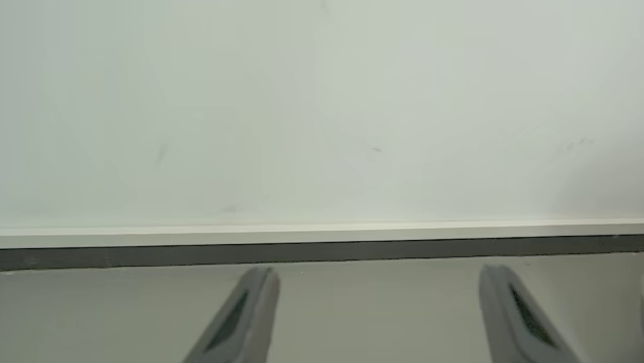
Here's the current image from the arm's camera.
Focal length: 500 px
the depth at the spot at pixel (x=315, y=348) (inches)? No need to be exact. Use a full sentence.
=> In this image, the depth of the spot at pixel (x=315, y=348) is roughly 26 in.
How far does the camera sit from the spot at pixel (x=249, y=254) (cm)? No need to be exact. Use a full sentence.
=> From the lens, the spot at pixel (x=249, y=254) is about 77 cm away.
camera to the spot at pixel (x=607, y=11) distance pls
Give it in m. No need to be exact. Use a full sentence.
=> The z-distance from the camera to the spot at pixel (x=607, y=11) is 0.61 m.
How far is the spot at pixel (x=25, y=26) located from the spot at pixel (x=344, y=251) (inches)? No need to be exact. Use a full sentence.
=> The straight-line distance between the spot at pixel (x=25, y=26) and the spot at pixel (x=344, y=251) is 20 in.
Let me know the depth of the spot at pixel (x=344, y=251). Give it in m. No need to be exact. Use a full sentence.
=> The range from the camera to the spot at pixel (x=344, y=251) is 0.79 m.
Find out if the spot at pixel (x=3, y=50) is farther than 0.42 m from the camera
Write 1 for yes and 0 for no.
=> 1
